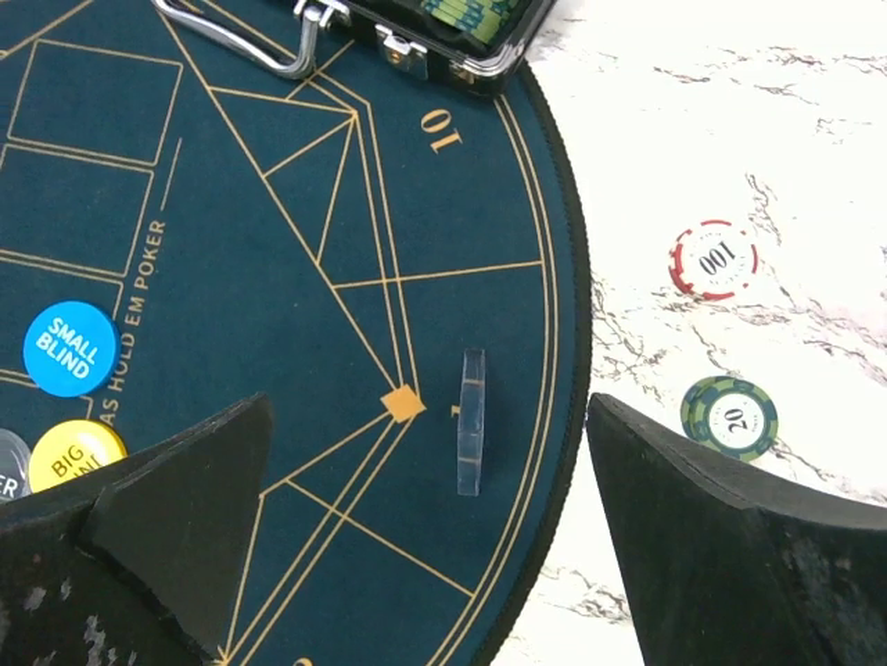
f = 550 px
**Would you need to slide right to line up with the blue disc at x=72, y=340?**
No.

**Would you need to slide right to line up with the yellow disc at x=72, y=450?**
No.

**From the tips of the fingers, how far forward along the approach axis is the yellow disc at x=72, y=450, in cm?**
Approximately 5.4 cm.

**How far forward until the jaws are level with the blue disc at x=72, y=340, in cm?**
Approximately 10.2 cm.

